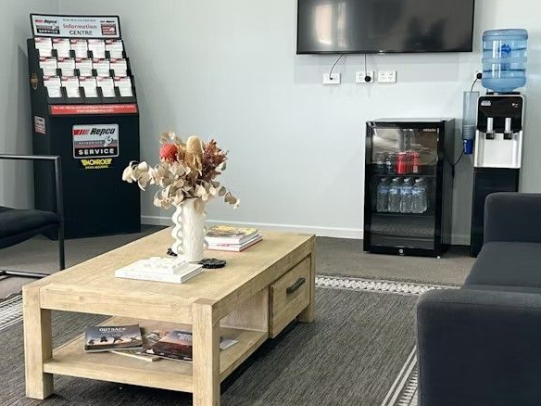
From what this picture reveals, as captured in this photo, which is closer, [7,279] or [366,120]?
[7,279]

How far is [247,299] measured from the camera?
3.17 meters

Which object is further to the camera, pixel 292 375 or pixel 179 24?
pixel 179 24

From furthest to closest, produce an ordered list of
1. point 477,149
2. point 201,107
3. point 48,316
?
point 201,107 > point 477,149 > point 48,316

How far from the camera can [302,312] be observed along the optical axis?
386cm

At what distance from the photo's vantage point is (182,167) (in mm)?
2993

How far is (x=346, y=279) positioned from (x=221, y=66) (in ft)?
6.89

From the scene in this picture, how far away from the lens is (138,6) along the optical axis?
6.07m

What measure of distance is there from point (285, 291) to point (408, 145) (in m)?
2.19

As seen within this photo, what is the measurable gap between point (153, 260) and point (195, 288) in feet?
0.88

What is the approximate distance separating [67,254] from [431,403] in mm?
3460

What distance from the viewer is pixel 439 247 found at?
5332mm

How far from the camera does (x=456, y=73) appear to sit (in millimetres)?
5490

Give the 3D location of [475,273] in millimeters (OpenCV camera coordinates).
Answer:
(752, 259, 3099)

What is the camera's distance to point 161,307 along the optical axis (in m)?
2.69

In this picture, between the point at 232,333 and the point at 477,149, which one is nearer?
the point at 232,333

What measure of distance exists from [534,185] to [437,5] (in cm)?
134

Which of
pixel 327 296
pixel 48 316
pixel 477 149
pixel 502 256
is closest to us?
pixel 48 316

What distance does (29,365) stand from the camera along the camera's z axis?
112 inches

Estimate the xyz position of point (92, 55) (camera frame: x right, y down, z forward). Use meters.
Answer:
(-1.31, -1.09, 5.82)

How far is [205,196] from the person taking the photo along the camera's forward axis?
121 inches

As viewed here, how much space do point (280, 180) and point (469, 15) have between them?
5.67ft

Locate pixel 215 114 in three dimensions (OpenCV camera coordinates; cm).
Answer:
(-41, -67, 605)
